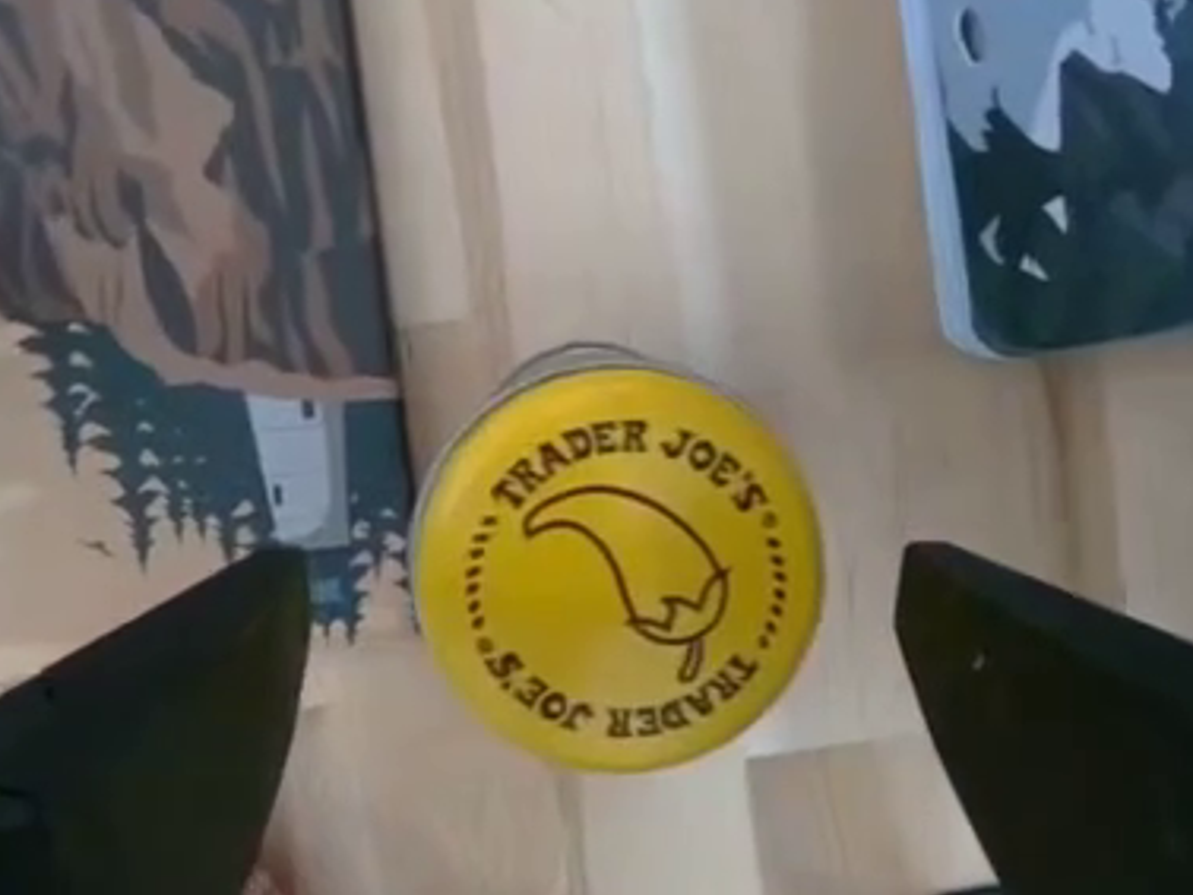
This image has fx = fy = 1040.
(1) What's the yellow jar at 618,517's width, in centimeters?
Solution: 4.9cm
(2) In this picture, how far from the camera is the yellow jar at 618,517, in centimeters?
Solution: 12.2cm
